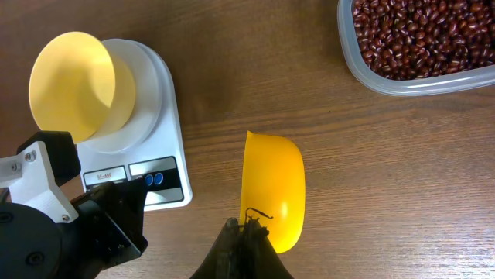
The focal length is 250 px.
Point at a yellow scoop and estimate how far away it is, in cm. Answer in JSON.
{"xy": [272, 190], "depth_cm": 10.9}
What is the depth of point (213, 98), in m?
0.31
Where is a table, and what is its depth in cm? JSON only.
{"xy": [371, 170], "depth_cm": 26.1}
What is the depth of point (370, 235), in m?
0.26
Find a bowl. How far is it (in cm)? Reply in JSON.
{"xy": [73, 81], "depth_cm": 31.1}
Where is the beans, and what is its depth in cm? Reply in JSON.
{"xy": [422, 35], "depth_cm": 21.5}
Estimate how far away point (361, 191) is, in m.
0.26
